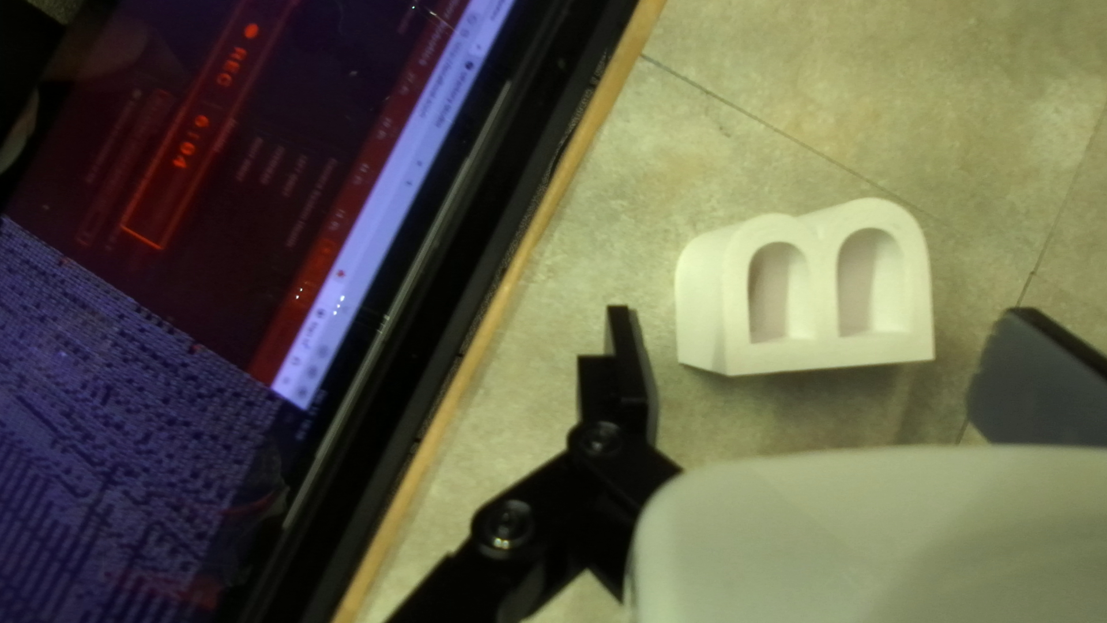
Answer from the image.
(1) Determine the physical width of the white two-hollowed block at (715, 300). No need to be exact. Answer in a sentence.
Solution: It's about 0.04m across.
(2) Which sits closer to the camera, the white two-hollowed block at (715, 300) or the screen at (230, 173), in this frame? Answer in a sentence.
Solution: It's the white two-hollowed block.
